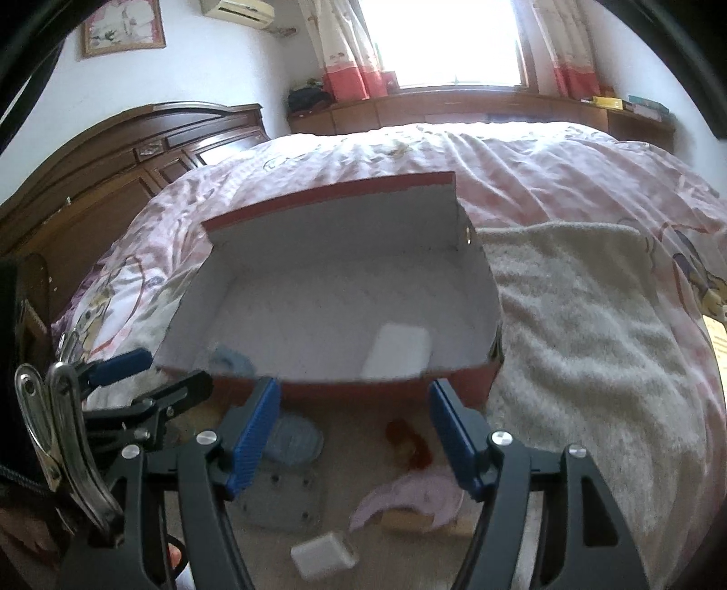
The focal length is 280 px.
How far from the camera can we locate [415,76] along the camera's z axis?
188.3 centimetres

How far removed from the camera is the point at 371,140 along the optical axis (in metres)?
0.562

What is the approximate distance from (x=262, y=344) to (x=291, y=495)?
0.141m

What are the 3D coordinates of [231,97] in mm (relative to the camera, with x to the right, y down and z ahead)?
(-796, -1415, 1314)

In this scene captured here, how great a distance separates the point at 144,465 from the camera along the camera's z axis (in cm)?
5.6

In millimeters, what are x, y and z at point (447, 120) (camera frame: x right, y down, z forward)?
(766, -1526, 1751)

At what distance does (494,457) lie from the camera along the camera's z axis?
6.6 centimetres

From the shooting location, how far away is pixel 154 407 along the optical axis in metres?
0.102

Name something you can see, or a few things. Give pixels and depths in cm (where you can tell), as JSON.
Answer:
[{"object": "white block", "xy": [398, 352], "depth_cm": 18.7}, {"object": "cream towel", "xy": [582, 327], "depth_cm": 17.1}, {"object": "grey plate", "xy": [284, 504], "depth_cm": 14.8}, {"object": "small white box", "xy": [324, 556]}]

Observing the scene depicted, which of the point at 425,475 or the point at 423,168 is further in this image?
the point at 423,168

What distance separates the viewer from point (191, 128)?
107.1 centimetres

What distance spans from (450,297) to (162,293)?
43.6 cm

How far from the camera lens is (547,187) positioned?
0.934 ft

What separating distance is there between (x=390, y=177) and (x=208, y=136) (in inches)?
61.53

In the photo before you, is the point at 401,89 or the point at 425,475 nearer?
the point at 425,475

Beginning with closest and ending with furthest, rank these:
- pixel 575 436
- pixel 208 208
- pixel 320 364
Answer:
pixel 575 436, pixel 320 364, pixel 208 208

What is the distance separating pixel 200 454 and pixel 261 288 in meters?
0.261

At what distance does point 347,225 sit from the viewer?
264mm
